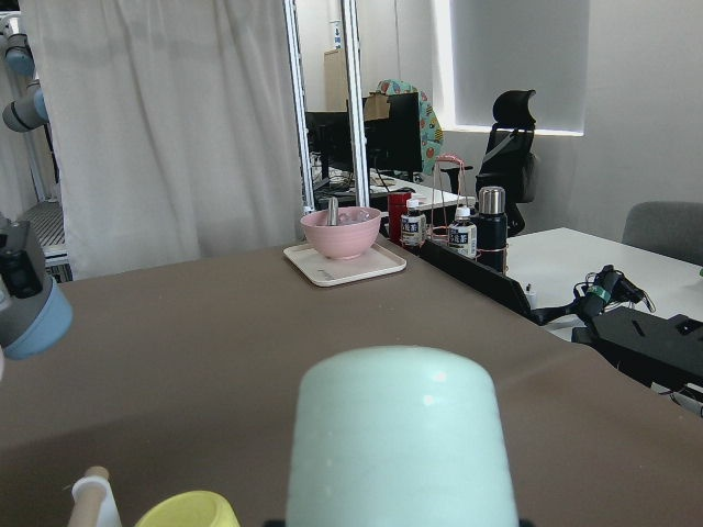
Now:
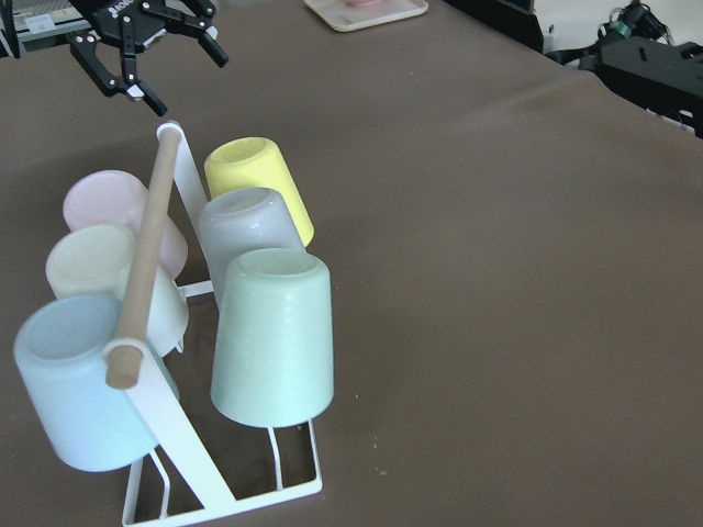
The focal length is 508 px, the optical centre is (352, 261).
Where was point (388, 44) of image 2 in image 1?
[370, 303]
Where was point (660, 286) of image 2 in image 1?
out of view
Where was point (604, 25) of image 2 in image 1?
[581, 287]
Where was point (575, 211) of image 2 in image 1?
out of view
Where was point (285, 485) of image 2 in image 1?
out of view
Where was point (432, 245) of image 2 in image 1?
out of view
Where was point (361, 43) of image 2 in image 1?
[343, 300]
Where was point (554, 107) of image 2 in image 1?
[560, 388]
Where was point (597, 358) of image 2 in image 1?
out of view
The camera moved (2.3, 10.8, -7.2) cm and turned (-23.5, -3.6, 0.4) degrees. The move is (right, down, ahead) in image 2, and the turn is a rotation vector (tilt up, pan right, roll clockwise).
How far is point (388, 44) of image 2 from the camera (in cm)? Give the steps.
Same point in image 1: (370, 303)
Lens distortion: small
Corrected for the turn = (370, 303) rotated by (23.5, 3.6, -0.4) degrees = (404, 88)
Shift in y = 88 − 44 = 44 px
Pixels from centre = 88 − 261 = -173 px
Depth = (focal length × move down − pixels from centre × move ahead) ÷ shift = (508 × 10.8 − (-173) × (-7.2)) ÷ 44 = (5486.4 − 1245.6) ÷ 44 = 4240.8 ÷ 44 = 96.4 cm
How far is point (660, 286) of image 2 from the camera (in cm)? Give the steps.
Same point in image 1: out of view, so can't triangulate
Depth ≈ 44.3 cm
